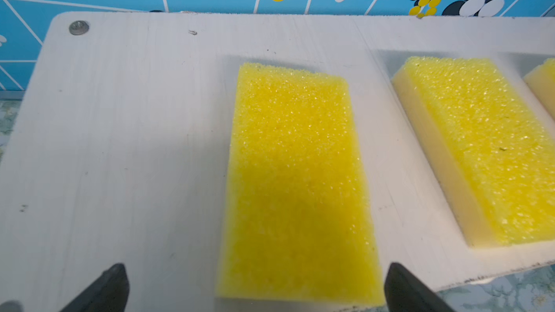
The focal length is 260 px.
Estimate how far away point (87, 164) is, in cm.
13.7
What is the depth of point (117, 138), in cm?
14.7
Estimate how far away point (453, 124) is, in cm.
15.5
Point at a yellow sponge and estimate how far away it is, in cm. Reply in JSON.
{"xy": [297, 251], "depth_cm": 11.4}
